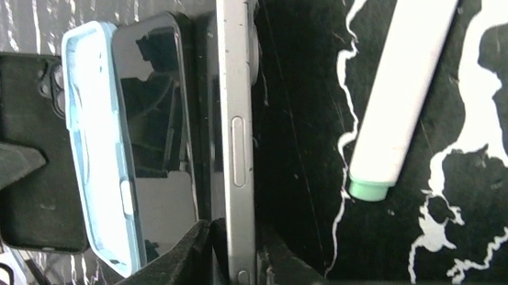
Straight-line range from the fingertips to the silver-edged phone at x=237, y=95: 61 mm.
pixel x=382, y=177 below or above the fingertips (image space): Above.
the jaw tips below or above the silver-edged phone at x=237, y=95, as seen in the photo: Below.
